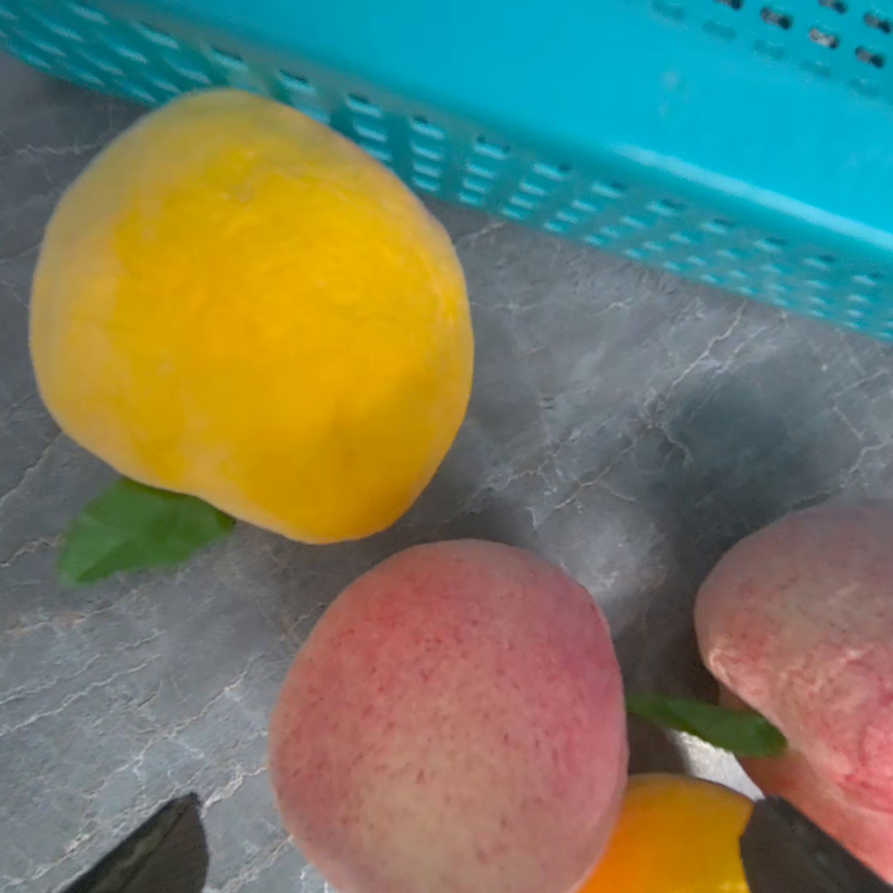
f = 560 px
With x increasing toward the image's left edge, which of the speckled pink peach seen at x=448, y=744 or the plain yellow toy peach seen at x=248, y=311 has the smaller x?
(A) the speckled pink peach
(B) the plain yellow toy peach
A
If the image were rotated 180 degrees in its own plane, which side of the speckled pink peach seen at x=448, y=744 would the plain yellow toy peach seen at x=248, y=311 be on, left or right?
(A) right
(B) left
A
